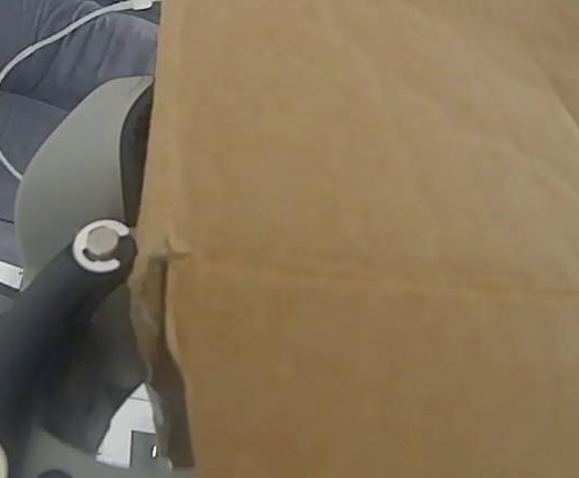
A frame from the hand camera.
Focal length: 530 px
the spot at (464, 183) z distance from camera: 8.7 centimeters.
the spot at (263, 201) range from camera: 7.7 centimeters.
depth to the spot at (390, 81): 9.4 centimeters.
